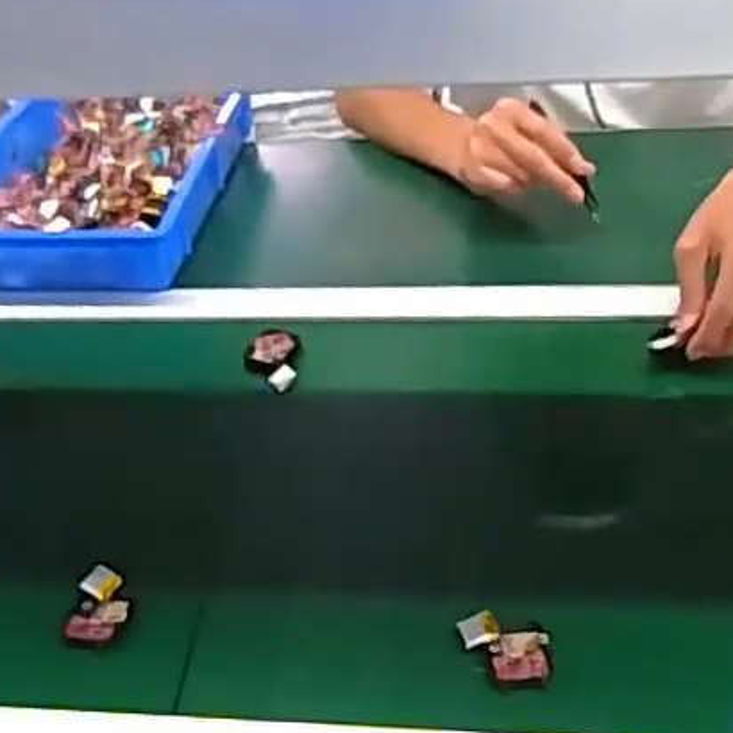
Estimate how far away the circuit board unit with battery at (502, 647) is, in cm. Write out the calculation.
Edge pixels: (458, 638), (550, 638)
Actual size ≈ 5.4 cm
Apparent size = 550 − 458 = 92 px
Focal length ≈ 1050 px
Depth = focal length × actual size / apparent size = 1050 × 5.4 / 92 = 61.6 cm
